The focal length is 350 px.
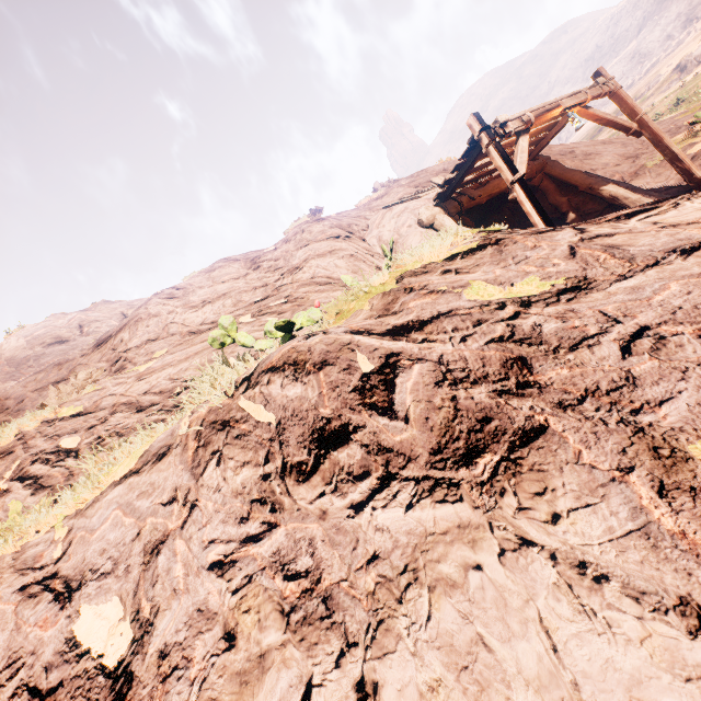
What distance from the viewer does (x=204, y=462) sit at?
6.32 ft

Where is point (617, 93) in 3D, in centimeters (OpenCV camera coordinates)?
(660, -636, 868)

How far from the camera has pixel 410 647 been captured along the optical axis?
1035mm

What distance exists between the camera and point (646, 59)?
230ft

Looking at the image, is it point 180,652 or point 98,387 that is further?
point 98,387

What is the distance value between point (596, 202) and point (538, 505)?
1236 centimetres

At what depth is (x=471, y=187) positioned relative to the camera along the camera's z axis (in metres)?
9.87

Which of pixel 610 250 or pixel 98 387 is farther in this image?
pixel 98 387

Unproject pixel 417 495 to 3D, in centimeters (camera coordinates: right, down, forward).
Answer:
(26, 56, 136)

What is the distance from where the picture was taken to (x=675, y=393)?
45.0 inches

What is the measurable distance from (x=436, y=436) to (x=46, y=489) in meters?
5.04

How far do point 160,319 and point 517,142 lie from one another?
31.8 feet

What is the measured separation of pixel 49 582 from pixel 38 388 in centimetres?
1050

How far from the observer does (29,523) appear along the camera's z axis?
7.34ft

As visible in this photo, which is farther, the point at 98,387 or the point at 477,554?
the point at 98,387

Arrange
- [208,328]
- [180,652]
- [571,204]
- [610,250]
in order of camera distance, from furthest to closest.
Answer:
[571,204]
[208,328]
[610,250]
[180,652]

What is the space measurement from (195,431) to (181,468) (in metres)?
0.22

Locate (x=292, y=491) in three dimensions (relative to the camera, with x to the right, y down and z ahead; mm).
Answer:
(-266, 652, 1624)

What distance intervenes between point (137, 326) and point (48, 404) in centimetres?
363

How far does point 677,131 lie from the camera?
1171 cm

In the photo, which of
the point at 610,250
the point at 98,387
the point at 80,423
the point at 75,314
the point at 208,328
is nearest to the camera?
the point at 610,250

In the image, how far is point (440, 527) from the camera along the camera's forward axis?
1229 mm

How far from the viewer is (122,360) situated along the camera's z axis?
8820mm
